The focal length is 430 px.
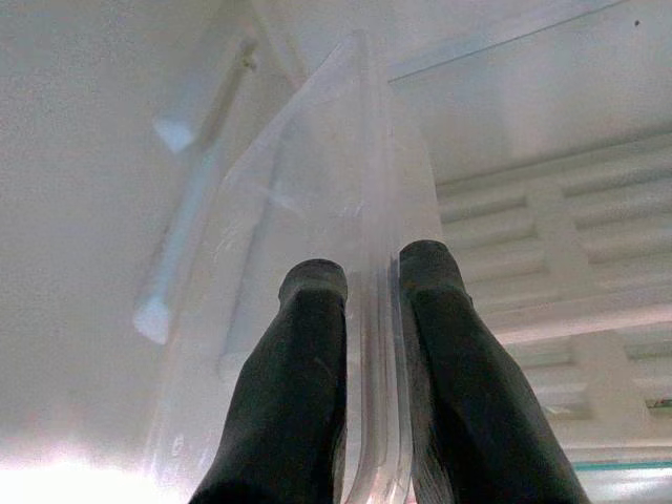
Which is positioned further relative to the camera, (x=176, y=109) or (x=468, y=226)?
(x=468, y=226)

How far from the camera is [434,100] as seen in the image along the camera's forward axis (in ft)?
1.083

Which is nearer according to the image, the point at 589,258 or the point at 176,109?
the point at 176,109

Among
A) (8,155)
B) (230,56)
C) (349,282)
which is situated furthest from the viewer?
(230,56)

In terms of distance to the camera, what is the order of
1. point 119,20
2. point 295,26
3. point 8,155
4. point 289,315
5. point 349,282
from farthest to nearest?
point 295,26 → point 119,20 → point 8,155 → point 349,282 → point 289,315

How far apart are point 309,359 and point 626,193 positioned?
36.0cm

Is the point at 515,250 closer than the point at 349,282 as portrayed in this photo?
No

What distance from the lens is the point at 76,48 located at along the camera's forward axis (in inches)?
5.73

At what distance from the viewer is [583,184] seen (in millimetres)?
350

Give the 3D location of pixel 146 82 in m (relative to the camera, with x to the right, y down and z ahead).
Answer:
(-0.079, -0.070, 0.176)

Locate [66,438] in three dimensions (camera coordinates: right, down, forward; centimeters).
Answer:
(-7.7, 5.5, 12.1)

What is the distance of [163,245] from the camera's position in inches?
6.62

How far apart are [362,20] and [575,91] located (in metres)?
0.171

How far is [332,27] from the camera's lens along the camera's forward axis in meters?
0.295

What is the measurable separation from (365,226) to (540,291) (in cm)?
25.7

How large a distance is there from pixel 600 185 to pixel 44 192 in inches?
14.87

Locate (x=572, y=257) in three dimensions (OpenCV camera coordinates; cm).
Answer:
(18.1, 0.8, 31.7)

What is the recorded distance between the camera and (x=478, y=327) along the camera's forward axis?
71mm

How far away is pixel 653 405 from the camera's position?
24.6 centimetres

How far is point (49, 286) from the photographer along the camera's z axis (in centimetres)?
12.2

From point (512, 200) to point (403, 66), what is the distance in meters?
0.149

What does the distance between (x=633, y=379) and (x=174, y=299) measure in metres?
0.272

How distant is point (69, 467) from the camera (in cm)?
12.1
